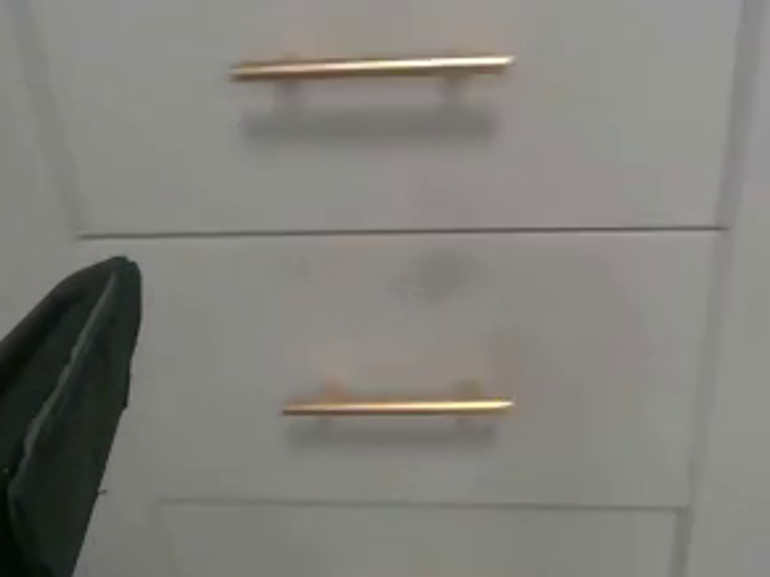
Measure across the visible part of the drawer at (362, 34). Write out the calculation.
Actual size ≈ 37.1 cm
Endpoints: (40, 44), (736, 23)
Size in the image = sqrt((736 - 40)^2 + (44 - 23)^2) = 696 px
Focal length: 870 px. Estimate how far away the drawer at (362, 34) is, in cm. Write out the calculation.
Depth = focal length * actual size / size in the image = 870 * 37.1 / 696 = 46.4 cm
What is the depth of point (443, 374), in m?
0.566
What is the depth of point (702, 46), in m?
0.445
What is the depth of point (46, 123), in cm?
50.0
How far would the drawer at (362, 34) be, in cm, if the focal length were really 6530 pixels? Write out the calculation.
Depth = focal length * actual size / size in the image = 6530 * 37.1 / 696 = 348.1 cm
